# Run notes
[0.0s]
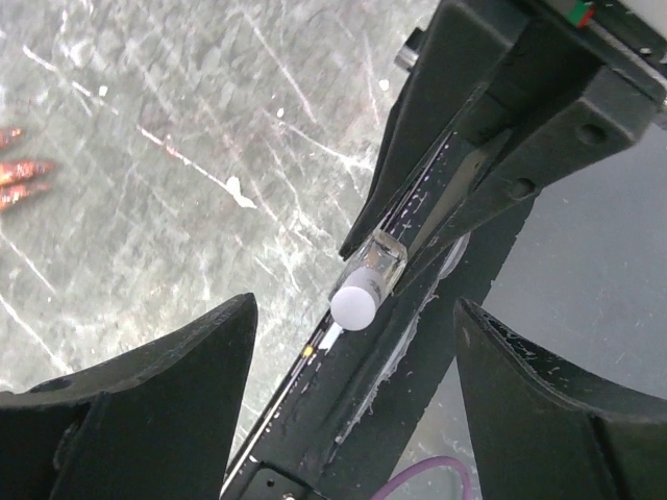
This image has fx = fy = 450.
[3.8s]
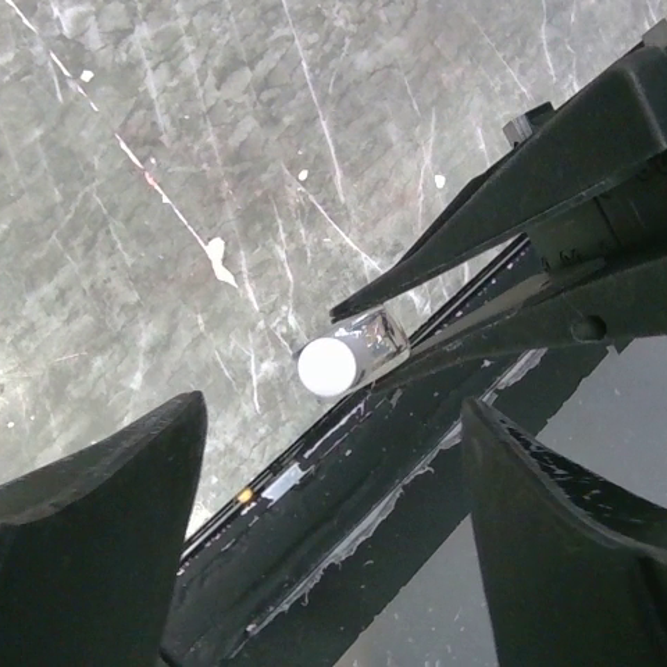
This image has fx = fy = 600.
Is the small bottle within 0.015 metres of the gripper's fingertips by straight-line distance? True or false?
false
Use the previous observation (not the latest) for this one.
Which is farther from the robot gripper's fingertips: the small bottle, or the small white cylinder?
the small bottle
